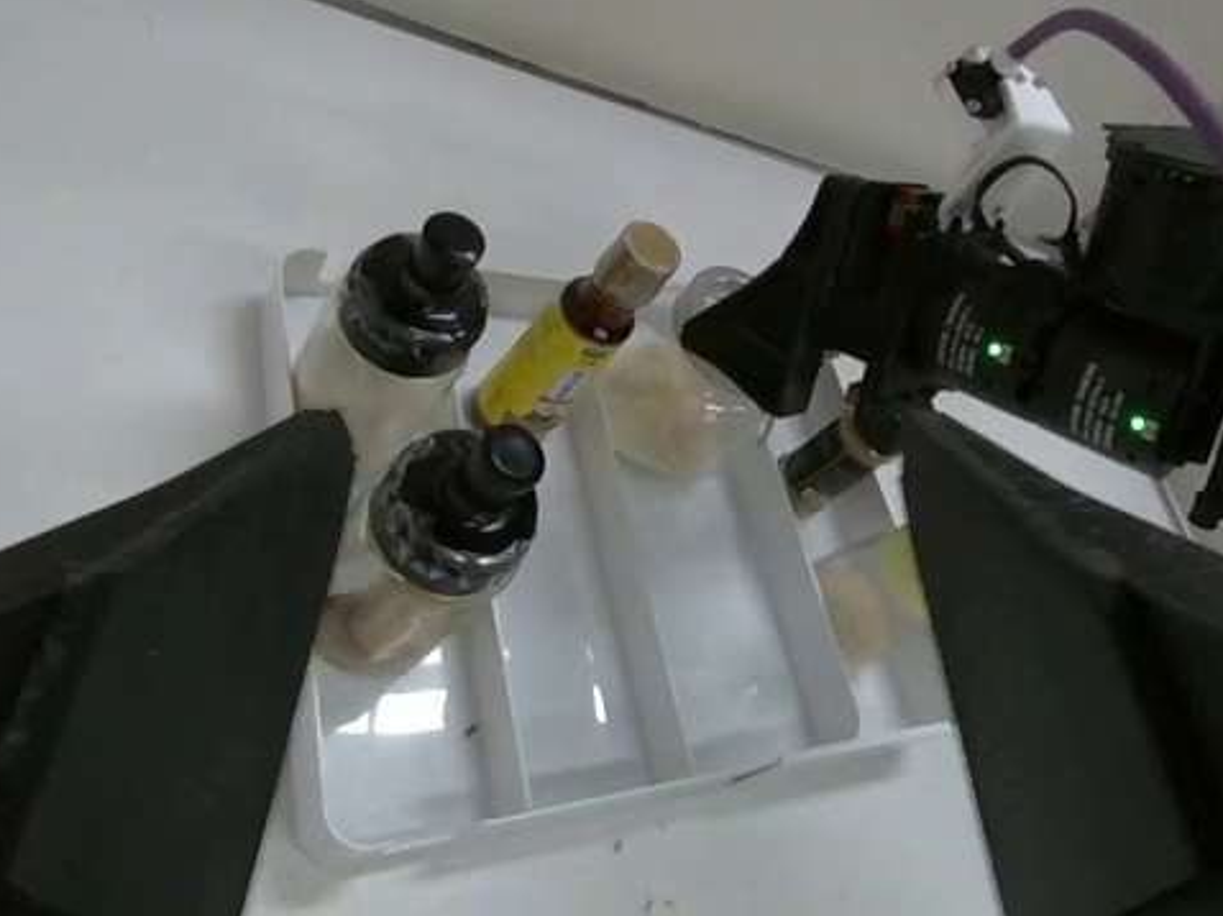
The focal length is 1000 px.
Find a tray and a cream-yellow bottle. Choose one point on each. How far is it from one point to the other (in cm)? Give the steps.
Tray: at (658, 658), depth ≈ 46.8 cm
Cream-yellow bottle: at (579, 333), depth ≈ 44.3 cm
Gap in the image plane ≈ 15.6 cm
Depth gap = 46.8 − 44.3 = 2.5 cm
Total distance = √(gap in the image plane² + depth gap²) = √(15.6² + 2.5²) = 15.8 cm
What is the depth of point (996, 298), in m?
0.37
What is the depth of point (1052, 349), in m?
0.36
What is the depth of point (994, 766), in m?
0.11
